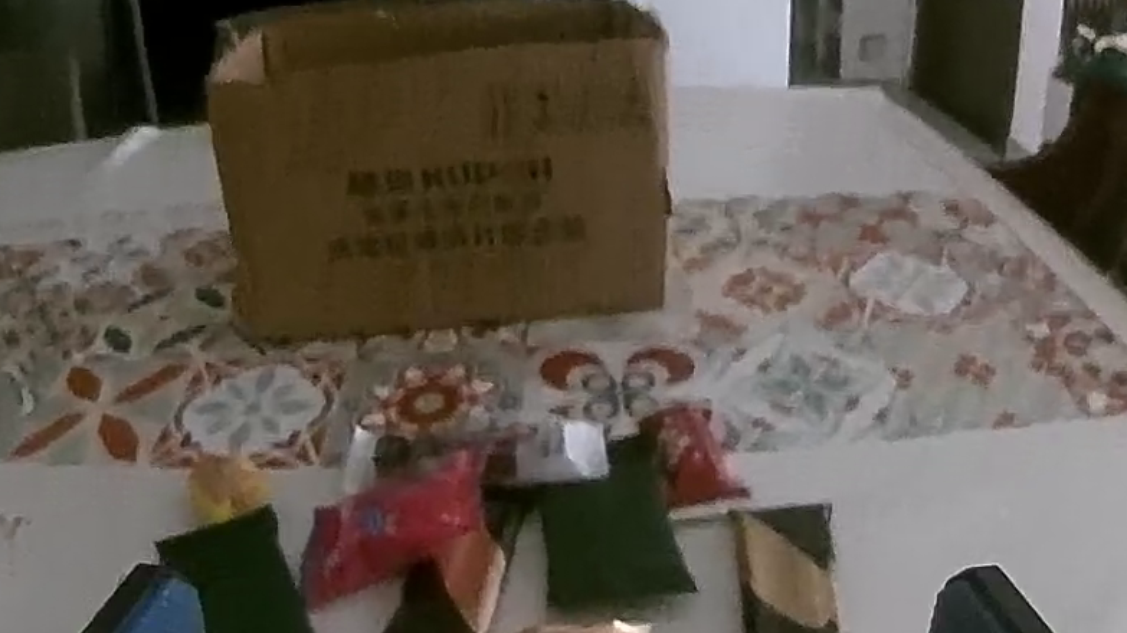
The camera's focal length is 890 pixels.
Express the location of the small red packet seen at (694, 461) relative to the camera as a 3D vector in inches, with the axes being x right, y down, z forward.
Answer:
(2.0, 2.4, 13.7)
